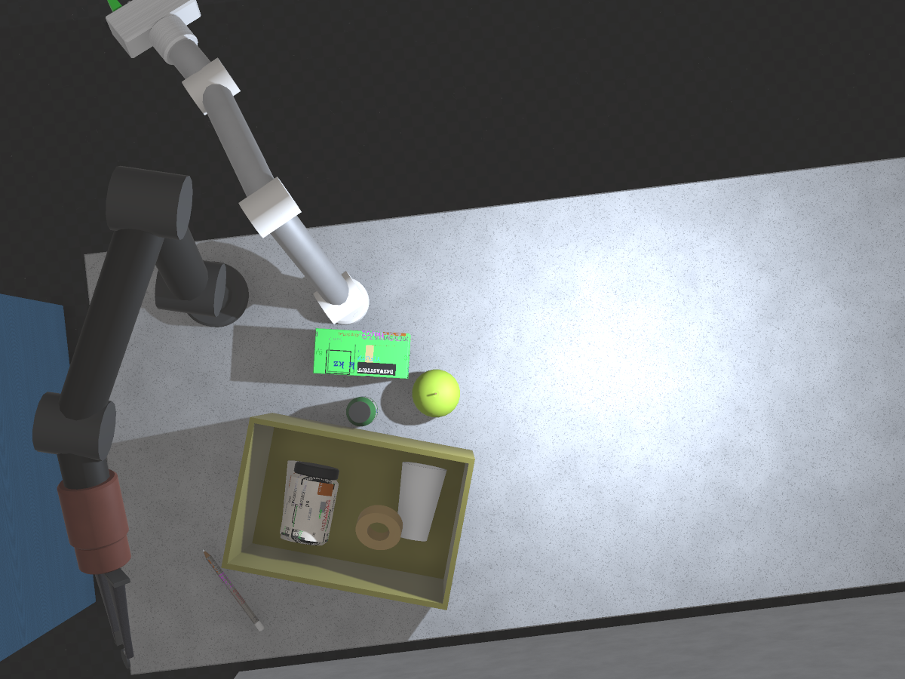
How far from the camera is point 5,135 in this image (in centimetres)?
292.8

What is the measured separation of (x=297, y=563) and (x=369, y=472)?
0.187 m

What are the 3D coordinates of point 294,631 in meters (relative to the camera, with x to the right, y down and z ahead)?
(-0.232, 0.428, 1.975)

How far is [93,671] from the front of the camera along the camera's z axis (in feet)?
9.497

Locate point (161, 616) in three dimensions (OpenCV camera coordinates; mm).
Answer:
(-426, 406, 1976)

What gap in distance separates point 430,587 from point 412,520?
0.329 feet

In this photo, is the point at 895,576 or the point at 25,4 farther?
the point at 25,4

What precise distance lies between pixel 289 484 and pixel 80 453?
0.358 meters

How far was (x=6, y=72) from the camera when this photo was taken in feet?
9.621

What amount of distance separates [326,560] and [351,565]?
0.126 feet

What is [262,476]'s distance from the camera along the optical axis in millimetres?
1955

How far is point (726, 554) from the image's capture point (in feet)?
6.491

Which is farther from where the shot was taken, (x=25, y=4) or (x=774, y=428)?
(x=25, y=4)

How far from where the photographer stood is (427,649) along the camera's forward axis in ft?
9.499

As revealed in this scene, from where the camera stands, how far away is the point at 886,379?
1986mm

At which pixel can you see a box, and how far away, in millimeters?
(361, 353), 1909 millimeters

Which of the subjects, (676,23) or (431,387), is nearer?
(431,387)

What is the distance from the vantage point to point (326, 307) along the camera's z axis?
73.09 inches
